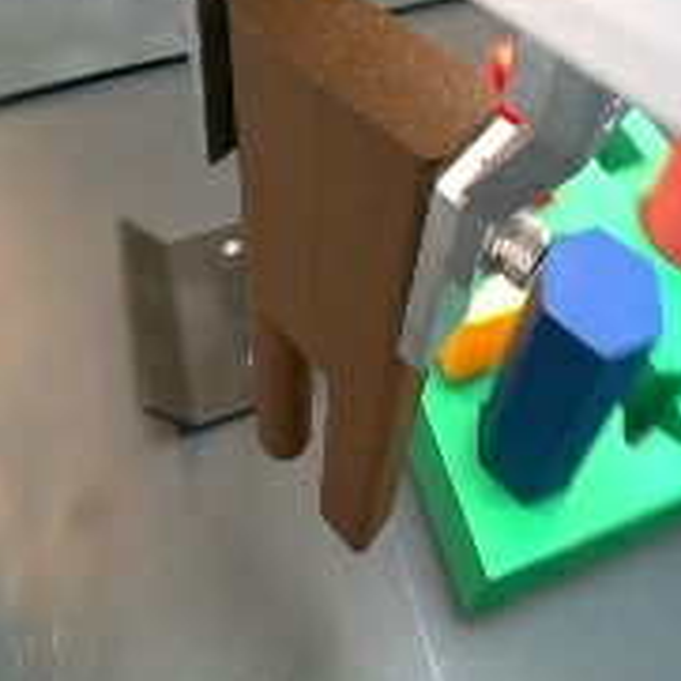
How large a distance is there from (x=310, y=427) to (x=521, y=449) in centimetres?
10.5

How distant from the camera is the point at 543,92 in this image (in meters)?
0.094

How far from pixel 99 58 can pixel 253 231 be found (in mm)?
420

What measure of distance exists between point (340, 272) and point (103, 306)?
0.999 ft

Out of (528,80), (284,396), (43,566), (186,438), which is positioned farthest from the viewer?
(186,438)

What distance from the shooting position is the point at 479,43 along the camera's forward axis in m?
0.561

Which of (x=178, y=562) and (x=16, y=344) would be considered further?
(x=16, y=344)

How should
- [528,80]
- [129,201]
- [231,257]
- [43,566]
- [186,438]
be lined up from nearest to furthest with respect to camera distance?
[528,80] → [43,566] → [186,438] → [231,257] → [129,201]

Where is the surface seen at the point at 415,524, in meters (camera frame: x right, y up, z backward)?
(0.044, -0.081, -0.353)

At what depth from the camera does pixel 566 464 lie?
0.940 feet

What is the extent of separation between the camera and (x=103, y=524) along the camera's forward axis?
338 millimetres

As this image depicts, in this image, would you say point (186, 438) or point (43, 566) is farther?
point (186, 438)

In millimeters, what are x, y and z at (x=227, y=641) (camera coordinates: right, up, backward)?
(-61, -123, -316)

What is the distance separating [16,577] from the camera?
0.321 metres

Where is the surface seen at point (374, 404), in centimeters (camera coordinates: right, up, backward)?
(0.9, -1.4, -17.1)

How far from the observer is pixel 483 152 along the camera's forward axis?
0.388ft

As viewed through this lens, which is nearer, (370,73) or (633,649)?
(370,73)

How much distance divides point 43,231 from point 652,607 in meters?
0.447

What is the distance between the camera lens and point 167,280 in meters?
0.407

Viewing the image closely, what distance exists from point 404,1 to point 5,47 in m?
0.368

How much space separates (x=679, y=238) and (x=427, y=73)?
0.306m

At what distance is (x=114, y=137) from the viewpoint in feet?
1.588

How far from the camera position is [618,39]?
0.070 meters
